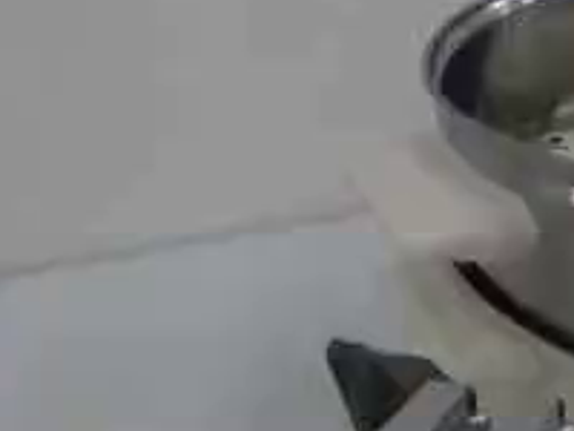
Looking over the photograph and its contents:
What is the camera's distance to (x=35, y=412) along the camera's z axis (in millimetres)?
612

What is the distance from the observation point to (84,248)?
77.1cm

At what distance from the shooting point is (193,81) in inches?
28.08

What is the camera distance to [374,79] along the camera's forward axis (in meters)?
0.72

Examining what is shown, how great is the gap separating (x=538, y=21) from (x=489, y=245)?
18.3cm

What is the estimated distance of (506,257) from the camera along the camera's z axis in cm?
35.2

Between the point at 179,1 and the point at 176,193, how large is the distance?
15.8cm

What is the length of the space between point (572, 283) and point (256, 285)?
14.94 inches

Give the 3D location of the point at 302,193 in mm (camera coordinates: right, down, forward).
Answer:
(9, -18, 765)

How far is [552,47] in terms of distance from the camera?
49.4 cm

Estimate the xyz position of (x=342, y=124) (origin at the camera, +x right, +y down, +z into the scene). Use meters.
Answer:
(0.040, -0.070, 0.739)

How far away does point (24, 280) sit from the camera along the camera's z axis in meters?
0.76

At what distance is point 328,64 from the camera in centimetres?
71.5

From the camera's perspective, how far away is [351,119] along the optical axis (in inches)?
29.05

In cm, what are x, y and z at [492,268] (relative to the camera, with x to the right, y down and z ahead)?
(7.3, 1.8, 37.3)
